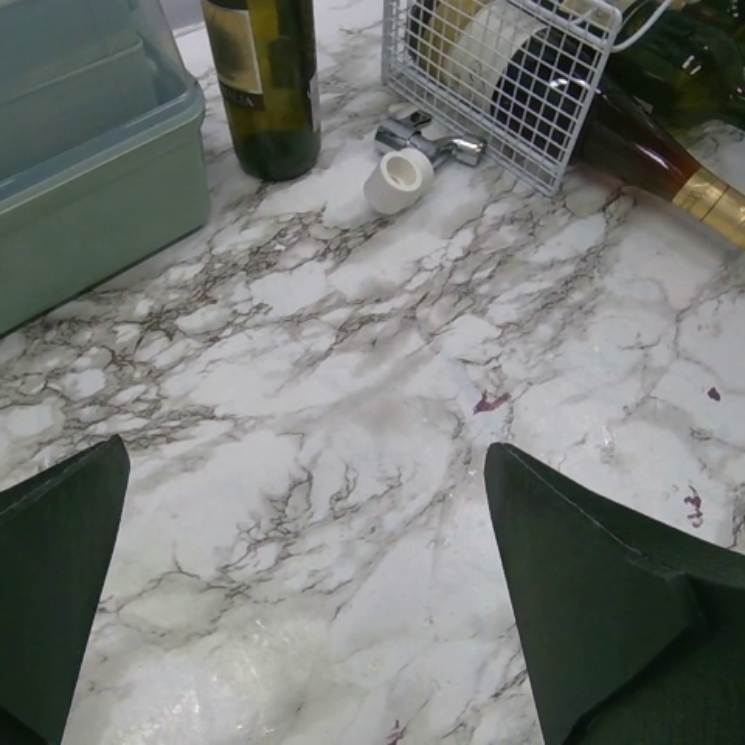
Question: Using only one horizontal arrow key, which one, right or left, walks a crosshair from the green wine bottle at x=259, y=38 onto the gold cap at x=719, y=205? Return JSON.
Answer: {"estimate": "right"}

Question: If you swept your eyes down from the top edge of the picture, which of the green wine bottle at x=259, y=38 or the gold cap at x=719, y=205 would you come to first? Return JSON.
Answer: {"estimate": "the green wine bottle"}

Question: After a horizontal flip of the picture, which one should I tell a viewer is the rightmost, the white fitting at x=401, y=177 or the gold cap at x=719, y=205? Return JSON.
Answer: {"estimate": "the white fitting"}

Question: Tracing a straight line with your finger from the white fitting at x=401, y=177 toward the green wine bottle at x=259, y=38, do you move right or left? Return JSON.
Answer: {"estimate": "left"}

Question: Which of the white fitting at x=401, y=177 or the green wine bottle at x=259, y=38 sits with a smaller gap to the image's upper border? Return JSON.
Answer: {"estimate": "the green wine bottle"}

